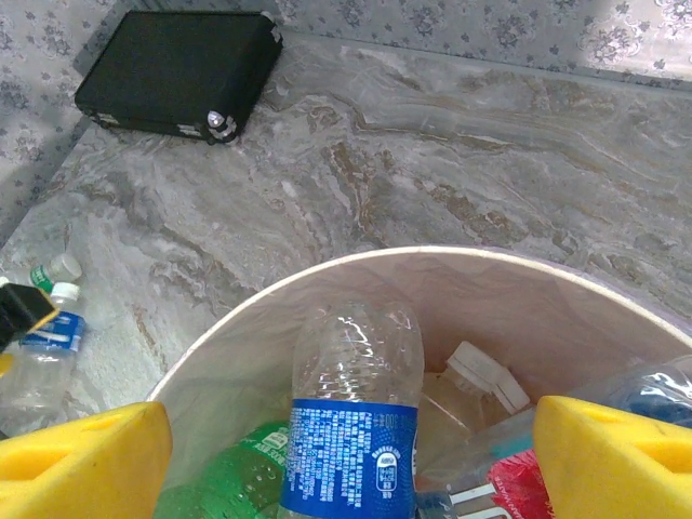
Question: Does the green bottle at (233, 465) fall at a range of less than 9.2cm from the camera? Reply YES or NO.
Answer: NO

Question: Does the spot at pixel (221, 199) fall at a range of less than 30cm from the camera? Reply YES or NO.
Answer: NO

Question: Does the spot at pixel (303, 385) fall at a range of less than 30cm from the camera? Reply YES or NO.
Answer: YES

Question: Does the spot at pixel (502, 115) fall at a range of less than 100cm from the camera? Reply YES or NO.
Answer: YES

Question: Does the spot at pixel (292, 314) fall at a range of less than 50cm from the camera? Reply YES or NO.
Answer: YES

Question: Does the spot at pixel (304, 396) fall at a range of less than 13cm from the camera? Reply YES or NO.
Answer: NO

